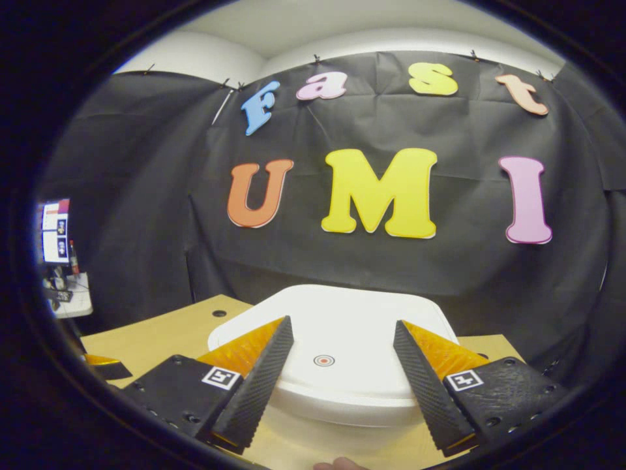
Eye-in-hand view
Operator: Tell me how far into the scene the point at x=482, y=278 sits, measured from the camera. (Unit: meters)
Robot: The point at x=482, y=278 sits about 0.413 m away.
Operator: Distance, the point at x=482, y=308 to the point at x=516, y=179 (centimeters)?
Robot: ~44.7 cm
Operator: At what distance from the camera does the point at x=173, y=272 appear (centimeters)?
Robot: Depth: 88.4 cm.
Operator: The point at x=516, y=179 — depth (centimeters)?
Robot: The depth is 34.6 cm.
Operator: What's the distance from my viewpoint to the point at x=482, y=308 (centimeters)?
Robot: I'd say 41.7 cm.
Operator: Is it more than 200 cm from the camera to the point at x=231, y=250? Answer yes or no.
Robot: no
